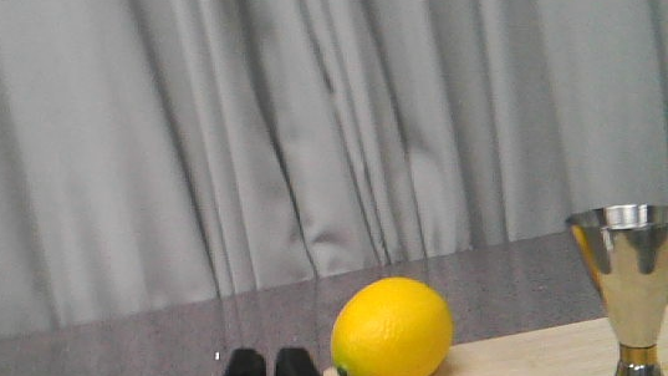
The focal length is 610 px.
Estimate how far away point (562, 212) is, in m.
0.81
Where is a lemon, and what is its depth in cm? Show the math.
Pixel: (392, 329)
Endpoints: (332, 334), (452, 334)
Size in the image = 452 - 332 = 120 px
Actual size ~ 7.4 cm
Depth = focal length * actual size / size in the image = 610 * 7.4 / 120 = 37.6 cm
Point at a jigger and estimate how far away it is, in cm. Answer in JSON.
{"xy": [622, 240], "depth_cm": 25.4}
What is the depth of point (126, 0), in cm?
69.6
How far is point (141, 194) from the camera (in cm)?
71.7
